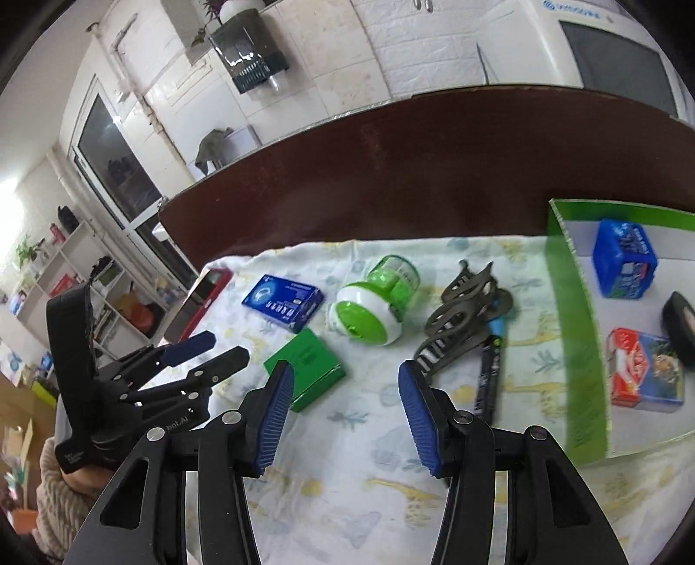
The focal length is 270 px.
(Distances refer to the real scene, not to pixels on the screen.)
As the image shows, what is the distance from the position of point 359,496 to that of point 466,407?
0.338 feet

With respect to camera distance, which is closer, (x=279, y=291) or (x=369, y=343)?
(x=369, y=343)

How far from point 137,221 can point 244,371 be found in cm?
187.5

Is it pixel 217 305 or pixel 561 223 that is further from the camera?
pixel 217 305

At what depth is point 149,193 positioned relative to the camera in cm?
128.6

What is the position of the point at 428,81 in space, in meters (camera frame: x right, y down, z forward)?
(0.216, -0.564, 0.507)

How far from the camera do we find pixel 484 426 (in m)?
0.07

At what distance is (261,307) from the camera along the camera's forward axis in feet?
1.04

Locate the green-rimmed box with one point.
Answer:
[582, 347]

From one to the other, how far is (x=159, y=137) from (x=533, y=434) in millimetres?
1363

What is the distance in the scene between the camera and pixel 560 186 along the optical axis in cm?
16.9

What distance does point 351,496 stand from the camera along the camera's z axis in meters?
0.16

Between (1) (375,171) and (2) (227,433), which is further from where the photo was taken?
(1) (375,171)

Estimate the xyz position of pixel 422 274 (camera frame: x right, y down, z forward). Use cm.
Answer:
(8.1, -2.4, 27.4)

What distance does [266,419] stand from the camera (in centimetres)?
7.7

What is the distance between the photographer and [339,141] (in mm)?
224

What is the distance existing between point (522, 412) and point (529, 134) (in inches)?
8.60

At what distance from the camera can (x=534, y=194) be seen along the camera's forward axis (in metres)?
0.19
